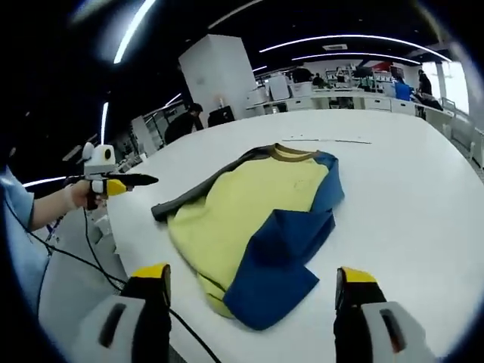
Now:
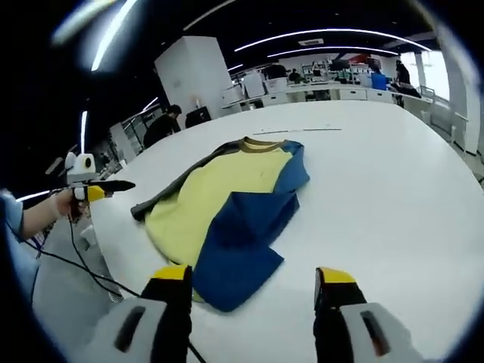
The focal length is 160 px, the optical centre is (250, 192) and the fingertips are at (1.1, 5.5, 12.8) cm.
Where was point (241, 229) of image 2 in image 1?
[280, 249]
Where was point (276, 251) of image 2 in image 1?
[312, 271]
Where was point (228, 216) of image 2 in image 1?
[268, 235]
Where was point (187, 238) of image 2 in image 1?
[217, 249]
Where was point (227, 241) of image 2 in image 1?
[264, 260]
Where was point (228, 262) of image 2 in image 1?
[266, 282]
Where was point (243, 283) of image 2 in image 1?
[278, 303]
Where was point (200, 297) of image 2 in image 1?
[230, 313]
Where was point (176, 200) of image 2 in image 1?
[204, 204]
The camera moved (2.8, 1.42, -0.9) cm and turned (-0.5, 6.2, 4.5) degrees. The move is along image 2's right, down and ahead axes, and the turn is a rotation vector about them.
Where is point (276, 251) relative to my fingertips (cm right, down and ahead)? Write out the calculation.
Match in image 1: (312, 271)
Lens distortion: too large to triangulate
Estimated depth ≈ 16.5 cm
Right of the camera ≈ 2.9 cm
Down from the camera ≈ 6.4 cm
Offset = (right, down, depth) - fingertips = (2.9, 6.4, 16.5) - (1.1, 5.5, 12.8) = (1.8, 0.9, 3.7) cm
Is that point where the fingertips would close? no
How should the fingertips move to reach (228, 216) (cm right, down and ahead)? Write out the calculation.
Match in image 1: (268, 235)
Lens distortion: small
Without the rotation = (268, 235) rotated by (0.5, -6.2, -4.5) degrees = (254, 232)
Parallax in x = 254 - 228 = 26 px
Pixels from centre = 254 - 250 = 4 px
Depth = (focal length * move right - pixels from centre * move ahead) / parallax = (160 * 2.8 - 4 * (-0.9)) / 26 = (448 - (-3.6)) / 26 = 451.6 / 26 = 17.4 cm
Right of the camera = (x - centre x) * depth / focal length = (228 - 250) * 17.4 / 160 = -2.4 cm
Down from the camera = (y - centre y) * depth / focal length = (216 - 192) * 17.4 / 160 = 2.6 cm
Offset = (right, down, depth) - fingertips = (-2.4, 2.6, 17.4) - (1.1, 5.5, 12.8) = (-3.5, -2.9, 4.6) cm
Is that point where the fingertips would close? no
